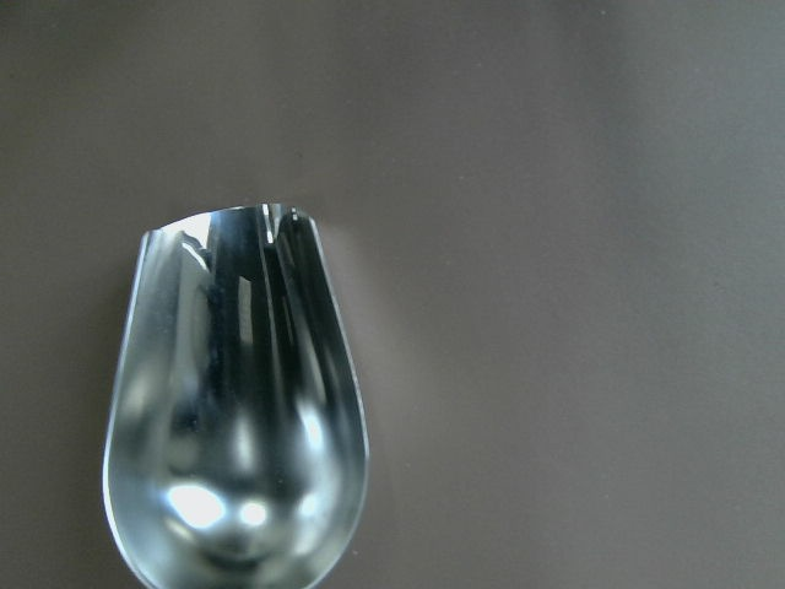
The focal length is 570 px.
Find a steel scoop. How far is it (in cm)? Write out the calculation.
Position in the image: (236, 459)
Opposite edges: (114, 396), (358, 396)
Apparent size = 358 - 114 = 244 px
Real size ≈ 9.7 cm
Distance = focal length × real size / apparent size = 570 × 9.7 / 244 = 22.7 cm
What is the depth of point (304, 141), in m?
0.24
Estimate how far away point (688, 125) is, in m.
0.21
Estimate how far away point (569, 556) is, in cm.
21.9
